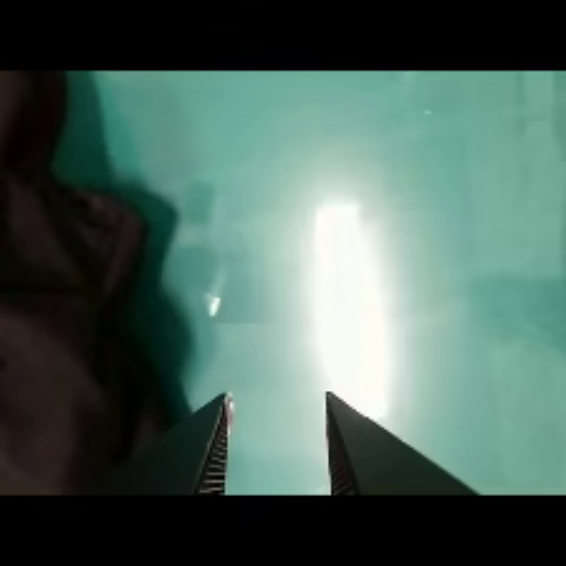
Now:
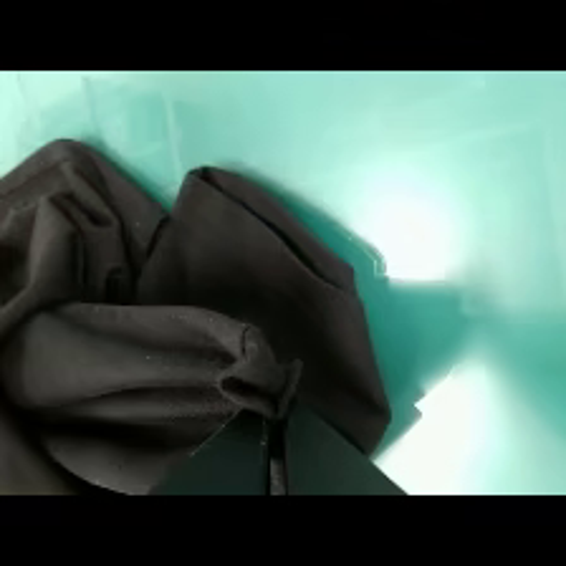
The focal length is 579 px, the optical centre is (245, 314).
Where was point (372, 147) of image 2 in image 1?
[340, 161]
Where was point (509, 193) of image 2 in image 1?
[429, 194]
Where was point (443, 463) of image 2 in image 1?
[387, 375]
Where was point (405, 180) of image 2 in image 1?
[362, 184]
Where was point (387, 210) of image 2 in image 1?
[350, 204]
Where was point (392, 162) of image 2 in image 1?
[354, 172]
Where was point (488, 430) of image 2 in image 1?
[417, 350]
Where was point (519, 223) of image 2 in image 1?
[435, 214]
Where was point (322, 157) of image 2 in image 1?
[304, 167]
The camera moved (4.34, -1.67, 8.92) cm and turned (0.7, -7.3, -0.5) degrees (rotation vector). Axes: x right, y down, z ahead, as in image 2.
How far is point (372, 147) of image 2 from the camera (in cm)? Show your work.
Same point in image 1: (340, 161)
Lens distortion: small
Corrected for the turn = (340, 161) rotated by (-0.7, 7.3, 0.5) degrees = (419, 165)
Parallax in x = 419 - 372 = 47 px
Pixels from centre = 419 - 245 = 174 px
Depth = (focal length * move right - pixels from centre * move ahead) / parallax = (579 * 4.34 - 174 * 8.92) / 47 = (2512.86 - 1552.08) / 47 = 960.78 / 47 = 20.4 cm
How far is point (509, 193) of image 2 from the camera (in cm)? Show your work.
Same point in image 1: (429, 194)
Lens distortion: small
Corrected for the turn = (429, 194) rotated by (-0.7, 7.3, 0.5) degrees = (515, 197)
Parallax in x = 515 - 509 = 6 px, too small to triangulate
Estimated depth ~ 18.5 cm
